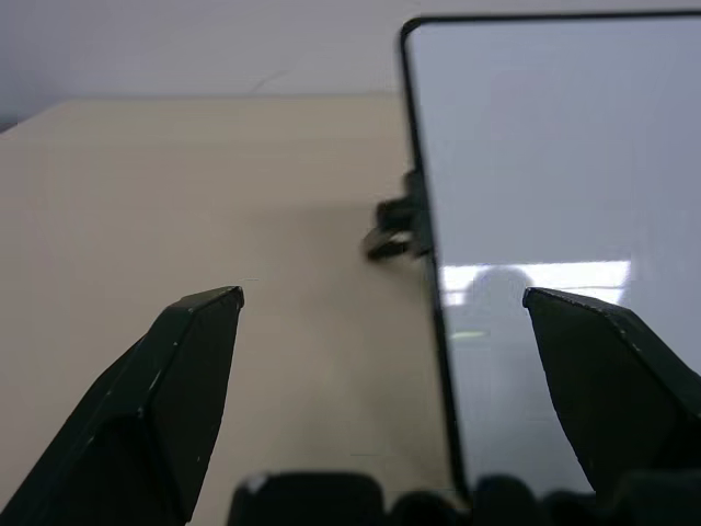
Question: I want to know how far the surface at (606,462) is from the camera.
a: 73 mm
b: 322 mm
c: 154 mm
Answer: a: 73 mm

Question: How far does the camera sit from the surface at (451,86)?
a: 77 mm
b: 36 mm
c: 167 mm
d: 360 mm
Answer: c: 167 mm

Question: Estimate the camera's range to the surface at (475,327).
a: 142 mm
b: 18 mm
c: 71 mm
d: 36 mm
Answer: a: 142 mm

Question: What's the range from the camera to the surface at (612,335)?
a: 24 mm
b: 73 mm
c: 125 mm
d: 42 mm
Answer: b: 73 mm

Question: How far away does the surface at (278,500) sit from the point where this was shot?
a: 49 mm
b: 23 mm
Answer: a: 49 mm

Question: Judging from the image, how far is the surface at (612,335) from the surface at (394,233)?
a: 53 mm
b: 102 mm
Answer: b: 102 mm

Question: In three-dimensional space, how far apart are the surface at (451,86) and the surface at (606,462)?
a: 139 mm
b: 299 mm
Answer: a: 139 mm

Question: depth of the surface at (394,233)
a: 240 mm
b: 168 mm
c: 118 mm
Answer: b: 168 mm

